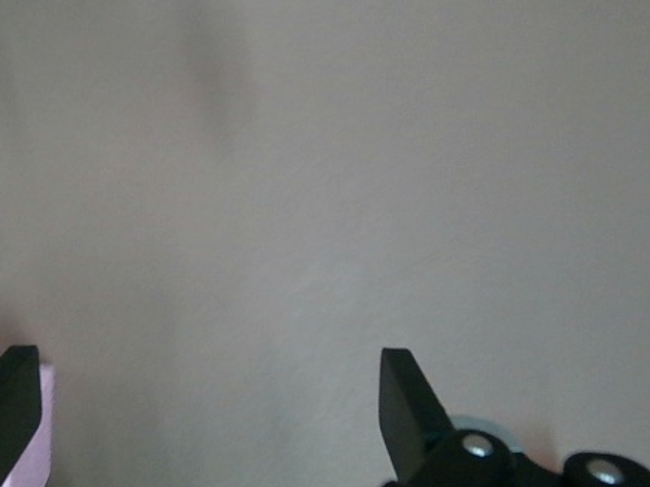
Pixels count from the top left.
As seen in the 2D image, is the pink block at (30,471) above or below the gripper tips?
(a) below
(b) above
a
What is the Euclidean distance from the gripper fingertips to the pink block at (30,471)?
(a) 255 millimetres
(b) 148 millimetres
b
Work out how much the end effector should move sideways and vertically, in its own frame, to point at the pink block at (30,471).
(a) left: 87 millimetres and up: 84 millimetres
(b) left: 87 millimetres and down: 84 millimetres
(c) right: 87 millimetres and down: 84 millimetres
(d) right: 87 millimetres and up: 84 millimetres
b
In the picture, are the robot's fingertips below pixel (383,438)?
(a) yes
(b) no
b
